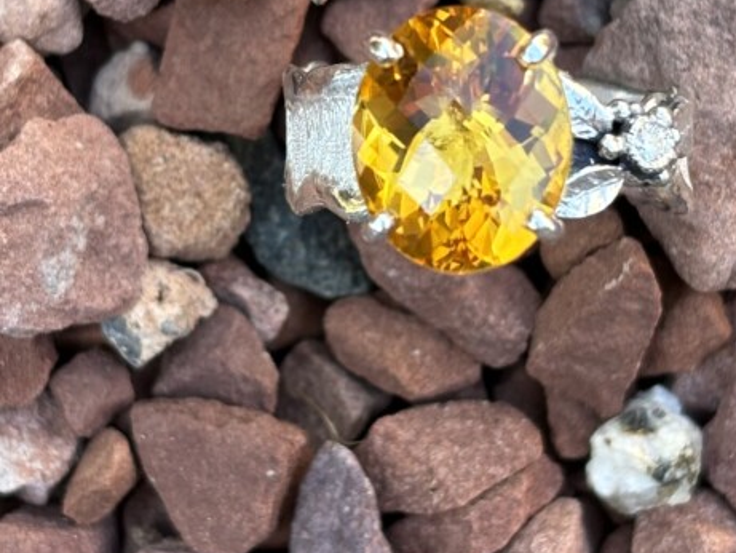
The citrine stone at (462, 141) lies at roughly 0.10 metres from the camera.
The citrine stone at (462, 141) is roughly 0.01 metres across.
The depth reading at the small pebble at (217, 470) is 0.11 metres.
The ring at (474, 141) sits 0.10 metres from the camera.
